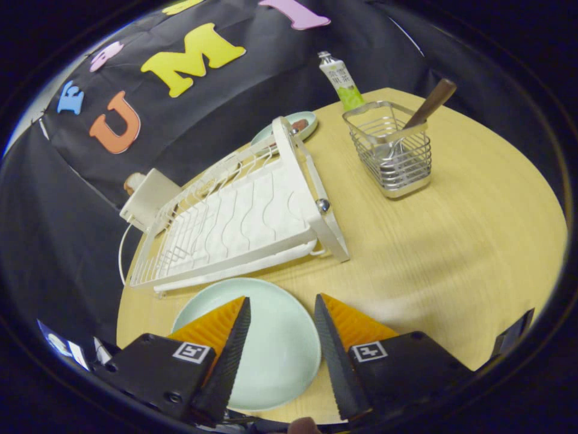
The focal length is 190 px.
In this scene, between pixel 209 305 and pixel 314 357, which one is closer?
pixel 314 357

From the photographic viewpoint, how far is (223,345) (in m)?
0.072

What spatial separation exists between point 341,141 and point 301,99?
37.9 cm

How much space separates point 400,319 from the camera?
0.397 ft

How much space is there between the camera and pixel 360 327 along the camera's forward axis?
0.088 m

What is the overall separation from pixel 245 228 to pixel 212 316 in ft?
0.685

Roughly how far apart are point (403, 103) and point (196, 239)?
0.635 metres

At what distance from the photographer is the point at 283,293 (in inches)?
7.20

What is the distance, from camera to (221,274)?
22.2 cm

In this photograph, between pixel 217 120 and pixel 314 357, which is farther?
pixel 217 120

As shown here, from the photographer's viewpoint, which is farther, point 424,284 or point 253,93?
point 253,93

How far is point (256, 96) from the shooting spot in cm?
54.6

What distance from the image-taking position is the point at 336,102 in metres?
0.575

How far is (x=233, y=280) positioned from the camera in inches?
8.67

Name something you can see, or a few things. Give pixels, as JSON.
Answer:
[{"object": "wooden table", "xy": [465, 241]}]

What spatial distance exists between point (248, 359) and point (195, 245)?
0.270 metres

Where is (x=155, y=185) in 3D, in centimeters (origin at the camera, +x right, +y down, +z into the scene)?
(-42.9, -12.1, 50.8)

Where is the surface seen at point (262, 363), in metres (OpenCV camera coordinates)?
(-0.027, 0.174, 0.143)
